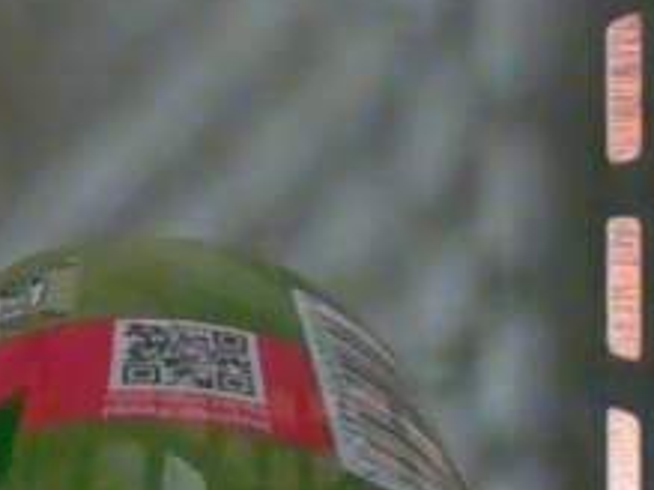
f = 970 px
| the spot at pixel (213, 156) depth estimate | 21.0 centimetres |
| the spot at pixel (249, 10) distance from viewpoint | 20.9 centimetres |
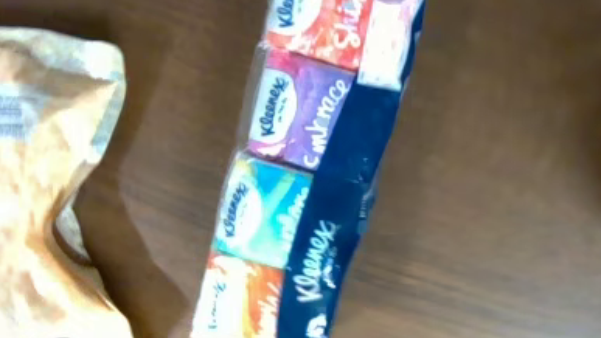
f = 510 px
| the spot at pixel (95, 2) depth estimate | 32.2 centimetres |
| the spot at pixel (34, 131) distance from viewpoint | 30.7 centimetres |
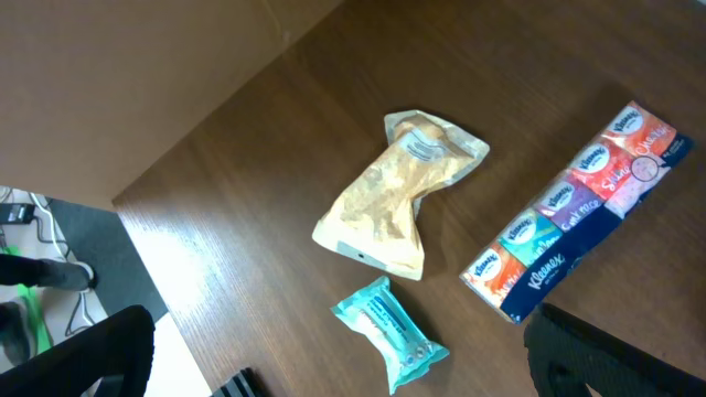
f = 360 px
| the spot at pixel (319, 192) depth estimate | 50.2 centimetres |
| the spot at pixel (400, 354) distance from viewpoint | 38.2 centimetres |
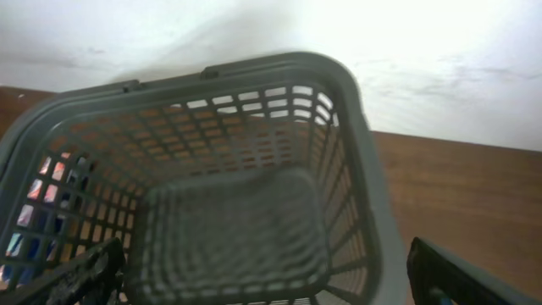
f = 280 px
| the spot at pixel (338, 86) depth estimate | 31.0 centimetres |
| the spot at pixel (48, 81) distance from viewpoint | 74.6 centimetres |
